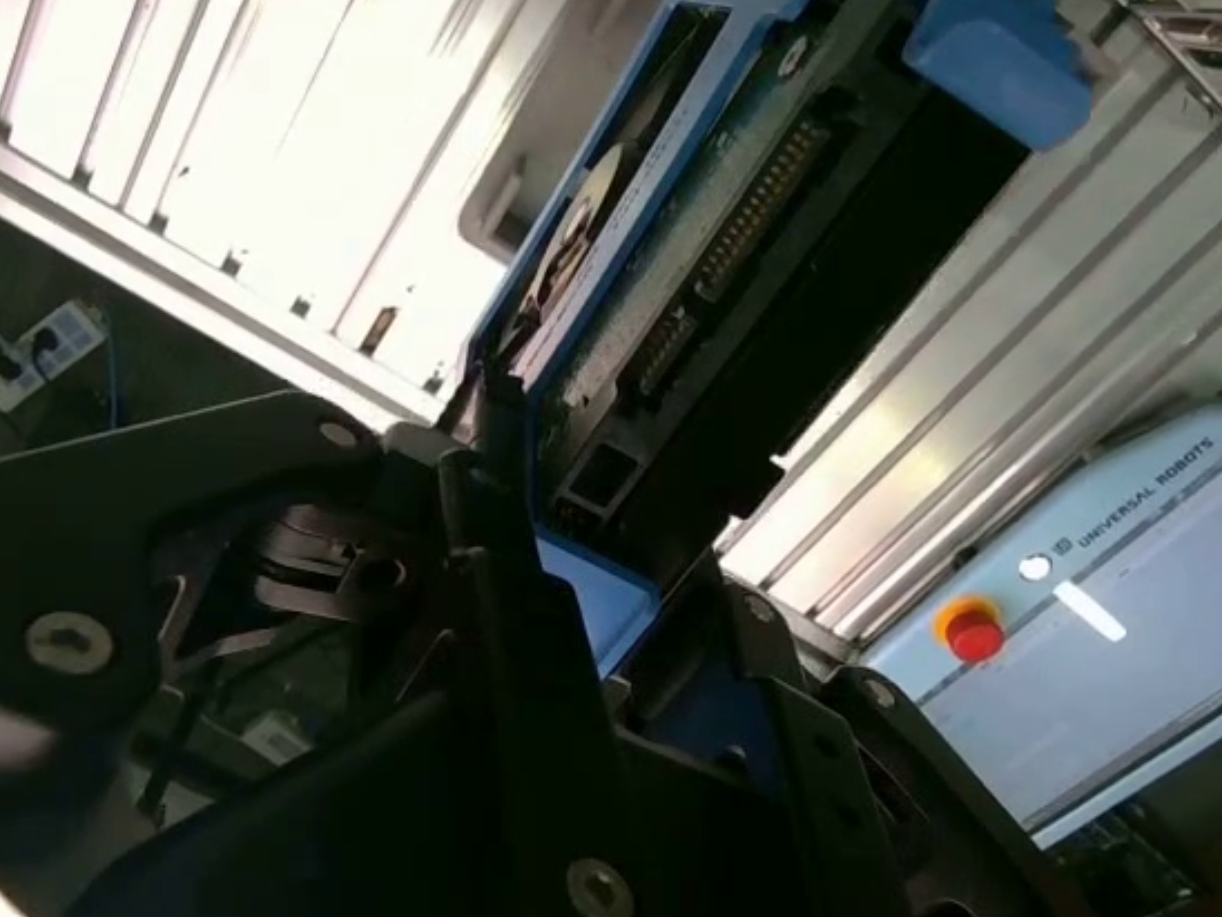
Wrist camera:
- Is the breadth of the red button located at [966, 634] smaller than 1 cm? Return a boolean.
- false
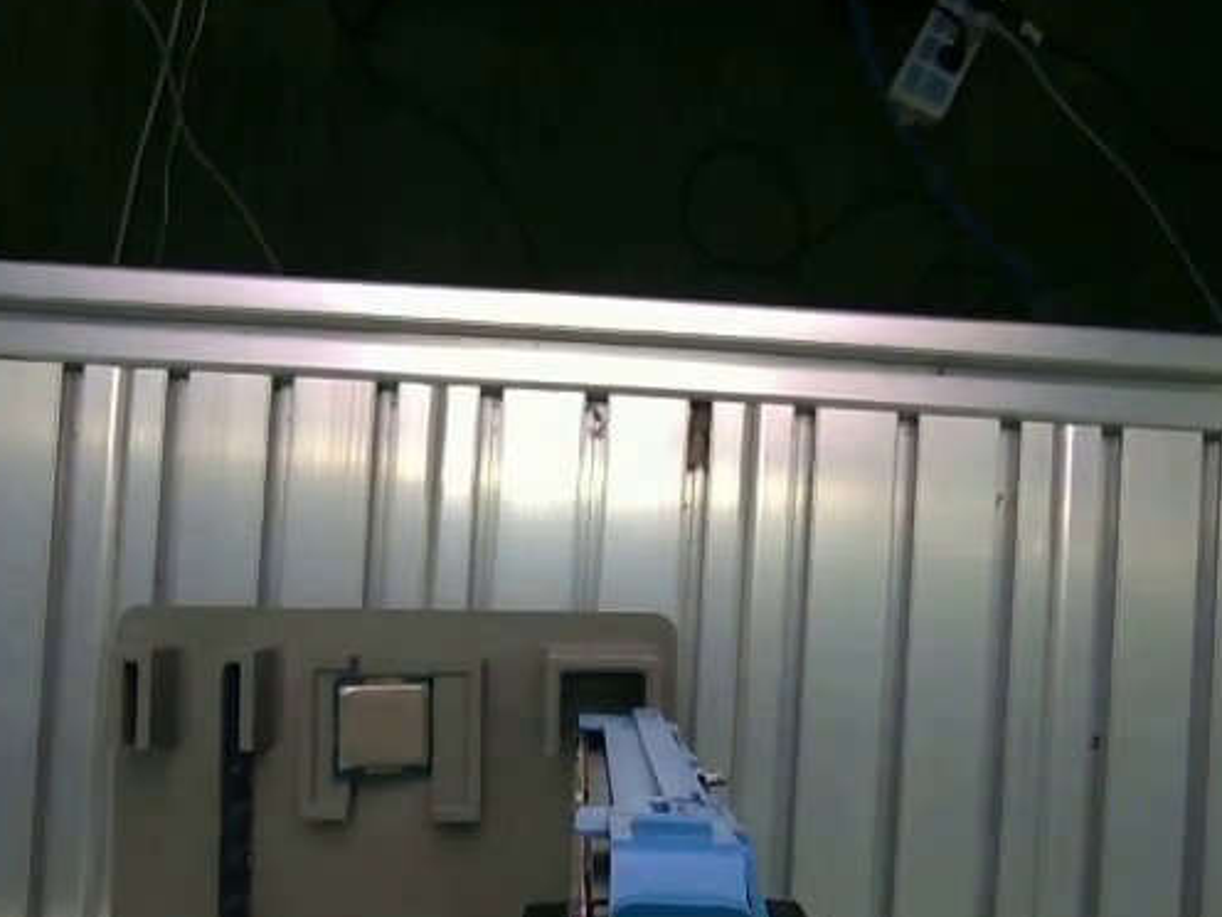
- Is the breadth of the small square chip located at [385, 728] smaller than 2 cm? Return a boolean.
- false
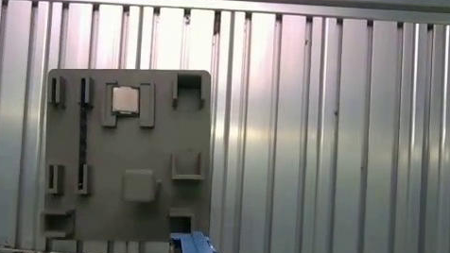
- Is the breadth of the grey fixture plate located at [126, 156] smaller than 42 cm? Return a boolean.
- true
